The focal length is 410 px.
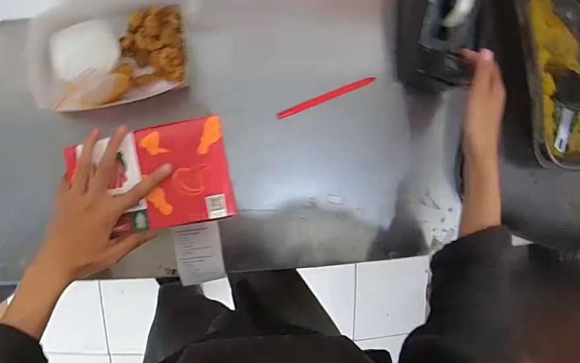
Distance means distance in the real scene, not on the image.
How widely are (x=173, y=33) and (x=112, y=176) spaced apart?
0.186 metres

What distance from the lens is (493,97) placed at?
41.1 cm

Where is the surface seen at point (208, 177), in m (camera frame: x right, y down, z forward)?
(-0.087, -0.004, 0.431)

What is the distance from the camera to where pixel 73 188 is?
39.4 centimetres

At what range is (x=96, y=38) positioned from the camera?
416mm

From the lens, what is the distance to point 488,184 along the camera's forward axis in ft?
1.315

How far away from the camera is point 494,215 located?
1.324ft

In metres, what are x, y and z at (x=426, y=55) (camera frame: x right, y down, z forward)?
(0.176, -0.157, 0.480)

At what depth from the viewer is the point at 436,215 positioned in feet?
1.882

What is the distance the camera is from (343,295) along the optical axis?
140.5cm

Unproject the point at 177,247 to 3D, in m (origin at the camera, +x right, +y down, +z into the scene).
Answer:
(-0.138, 0.082, 0.486)

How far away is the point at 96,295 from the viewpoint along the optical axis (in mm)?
1257

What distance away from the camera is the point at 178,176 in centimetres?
42.3
